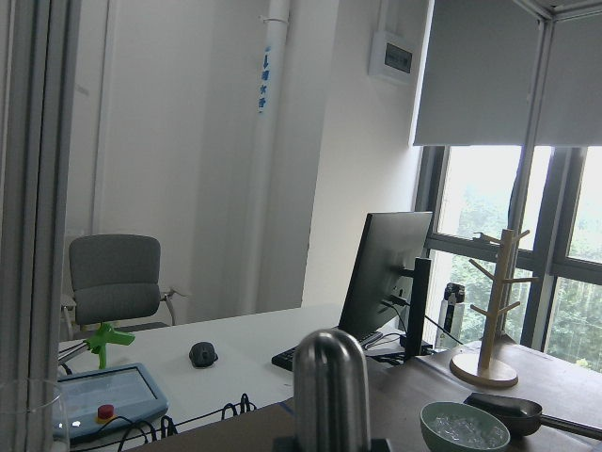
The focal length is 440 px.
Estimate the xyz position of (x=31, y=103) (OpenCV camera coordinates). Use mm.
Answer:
(-316, -147, 511)

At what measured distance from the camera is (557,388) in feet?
3.228

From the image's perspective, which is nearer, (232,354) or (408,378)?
(408,378)

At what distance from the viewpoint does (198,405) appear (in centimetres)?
95.7

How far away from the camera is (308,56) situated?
2.475m

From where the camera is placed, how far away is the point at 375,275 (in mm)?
1050

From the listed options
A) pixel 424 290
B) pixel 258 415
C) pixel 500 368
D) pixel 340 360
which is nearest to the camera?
pixel 340 360

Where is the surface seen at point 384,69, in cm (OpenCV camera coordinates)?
(49.3, -94.9, 261.0)

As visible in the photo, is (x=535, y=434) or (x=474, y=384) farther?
(x=474, y=384)

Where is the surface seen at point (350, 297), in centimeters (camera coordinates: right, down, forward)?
(10.7, 15.0, 95.7)

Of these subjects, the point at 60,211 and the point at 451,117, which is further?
the point at 451,117

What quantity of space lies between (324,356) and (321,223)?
2332mm

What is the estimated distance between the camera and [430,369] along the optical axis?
102.1cm

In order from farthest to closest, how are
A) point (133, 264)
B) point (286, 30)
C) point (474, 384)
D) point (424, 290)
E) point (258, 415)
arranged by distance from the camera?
1. point (286, 30)
2. point (133, 264)
3. point (424, 290)
4. point (474, 384)
5. point (258, 415)

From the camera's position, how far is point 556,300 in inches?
96.85

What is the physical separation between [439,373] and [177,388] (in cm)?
60.8

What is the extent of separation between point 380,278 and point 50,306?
753mm

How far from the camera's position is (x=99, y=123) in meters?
2.329

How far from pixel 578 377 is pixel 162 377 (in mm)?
1014

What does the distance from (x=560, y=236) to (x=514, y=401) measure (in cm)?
190.5

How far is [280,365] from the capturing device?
1204 mm

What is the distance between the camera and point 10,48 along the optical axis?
52.2 centimetres

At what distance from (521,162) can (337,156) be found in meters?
1.278
